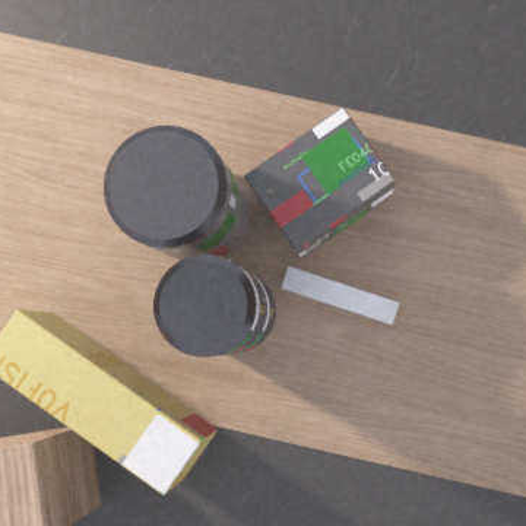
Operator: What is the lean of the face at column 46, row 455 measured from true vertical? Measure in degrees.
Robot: 0
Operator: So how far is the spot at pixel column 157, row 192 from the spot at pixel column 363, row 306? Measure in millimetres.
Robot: 170
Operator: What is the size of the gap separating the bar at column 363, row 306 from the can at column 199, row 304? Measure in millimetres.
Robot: 7
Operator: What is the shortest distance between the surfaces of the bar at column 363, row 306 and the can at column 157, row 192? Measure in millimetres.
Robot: 34
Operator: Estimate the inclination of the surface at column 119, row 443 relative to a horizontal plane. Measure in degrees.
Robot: 0
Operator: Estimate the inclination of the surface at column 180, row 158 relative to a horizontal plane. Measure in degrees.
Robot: 0
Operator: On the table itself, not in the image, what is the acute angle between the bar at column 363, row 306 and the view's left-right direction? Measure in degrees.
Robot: 19
